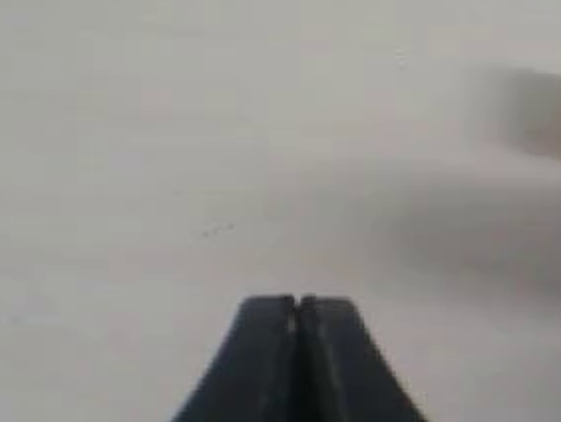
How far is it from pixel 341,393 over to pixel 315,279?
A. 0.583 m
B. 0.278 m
B
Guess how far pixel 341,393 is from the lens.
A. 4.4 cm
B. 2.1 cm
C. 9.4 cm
C
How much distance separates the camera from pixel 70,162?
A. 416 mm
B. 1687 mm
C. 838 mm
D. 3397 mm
A
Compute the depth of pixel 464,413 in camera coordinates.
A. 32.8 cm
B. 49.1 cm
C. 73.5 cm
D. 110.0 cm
A
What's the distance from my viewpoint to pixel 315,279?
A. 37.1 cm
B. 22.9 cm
A
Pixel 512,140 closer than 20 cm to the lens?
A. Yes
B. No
B
